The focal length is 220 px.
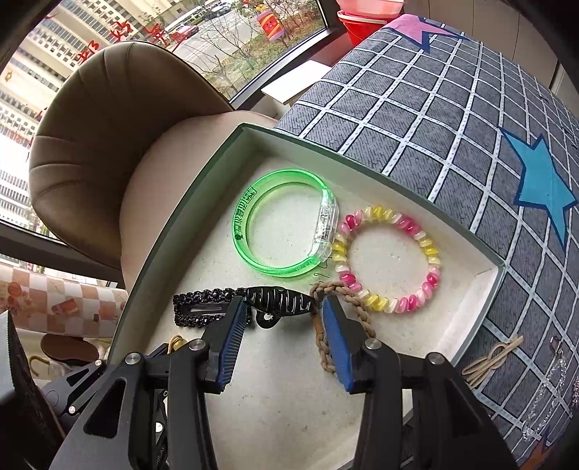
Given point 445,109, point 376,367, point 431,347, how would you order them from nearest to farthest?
1. point 376,367
2. point 431,347
3. point 445,109

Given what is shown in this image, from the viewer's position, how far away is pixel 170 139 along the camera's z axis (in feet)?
1.540

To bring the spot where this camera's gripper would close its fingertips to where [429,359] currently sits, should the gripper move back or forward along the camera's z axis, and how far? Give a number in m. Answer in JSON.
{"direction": "back", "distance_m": 0.068}

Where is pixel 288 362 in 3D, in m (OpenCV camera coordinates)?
(0.003, 0.077, 0.135)

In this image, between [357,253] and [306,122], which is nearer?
[357,253]

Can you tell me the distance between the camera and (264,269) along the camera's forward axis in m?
0.143

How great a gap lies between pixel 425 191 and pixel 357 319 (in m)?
0.101

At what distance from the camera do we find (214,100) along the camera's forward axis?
0.404 metres

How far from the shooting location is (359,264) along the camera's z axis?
134 millimetres

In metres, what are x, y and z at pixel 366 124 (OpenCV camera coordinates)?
(0.070, -0.104, 0.159)

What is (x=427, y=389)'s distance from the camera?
0.051m

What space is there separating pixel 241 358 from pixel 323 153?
0.152 meters

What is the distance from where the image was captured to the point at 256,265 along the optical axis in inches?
5.72

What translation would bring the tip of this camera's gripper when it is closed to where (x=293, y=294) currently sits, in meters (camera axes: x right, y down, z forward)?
(0.005, -0.008, 0.003)

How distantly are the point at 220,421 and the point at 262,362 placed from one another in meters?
0.077

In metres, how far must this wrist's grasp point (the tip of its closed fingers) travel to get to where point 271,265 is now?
0.036

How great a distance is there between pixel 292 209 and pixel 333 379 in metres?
0.120

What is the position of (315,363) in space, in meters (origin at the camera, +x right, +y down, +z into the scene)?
(0.021, 0.075, 0.129)

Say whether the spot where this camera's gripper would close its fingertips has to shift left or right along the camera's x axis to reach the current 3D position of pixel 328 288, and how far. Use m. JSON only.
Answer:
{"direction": "right", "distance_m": 0.026}

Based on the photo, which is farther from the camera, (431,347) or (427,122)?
(427,122)

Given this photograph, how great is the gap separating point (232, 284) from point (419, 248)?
0.133 meters

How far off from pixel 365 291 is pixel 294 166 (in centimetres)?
10.7

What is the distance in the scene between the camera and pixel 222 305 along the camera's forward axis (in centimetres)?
15.3

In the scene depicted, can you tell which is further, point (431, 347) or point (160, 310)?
point (160, 310)

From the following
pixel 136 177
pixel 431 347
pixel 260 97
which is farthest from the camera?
pixel 260 97

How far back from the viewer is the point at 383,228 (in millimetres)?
134

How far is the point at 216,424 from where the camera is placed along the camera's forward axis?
0.140 m
